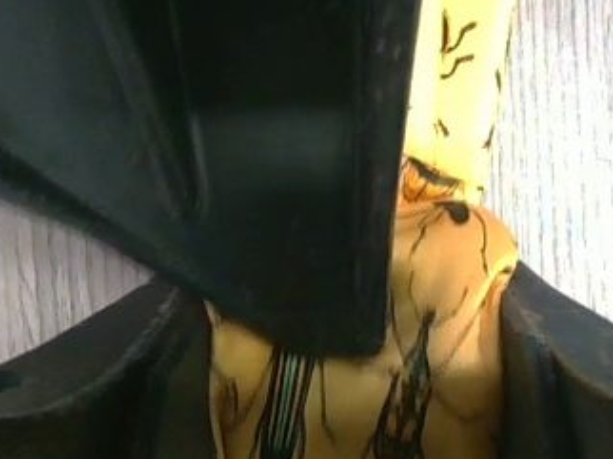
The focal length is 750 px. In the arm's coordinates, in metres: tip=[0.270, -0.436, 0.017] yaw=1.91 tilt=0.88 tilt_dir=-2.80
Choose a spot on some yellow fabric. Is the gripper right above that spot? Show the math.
Yellow fabric: pixel (398, 425)
Going straight down, the gripper lands at: (352, 242)
Offset right in the picture ≈ 0.007 m
Offset up in the picture ≈ -0.018 m
Picture right, in the arm's axes = (cos(yaw), sin(yaw)) = (cos(1.91), sin(1.91)) = (-0.333, 0.943)
Picture up, in the arm's axes = (-sin(yaw), cos(yaw)) = (-0.943, -0.333)
Move = offset right · picture right + offset up · picture up = 0.007 · (-0.333, 0.943) + (-0.018) · (-0.943, -0.333) = (0.015, 0.013) m
Target = tip + move = (0.270, -0.436) + (0.015, 0.013) = (0.285, -0.423) m
Length of the move = √(0.015² + 0.013²) = 0.01985 m
Lined up (within 0.02 m)? 0.01985 < 0.02, so yes
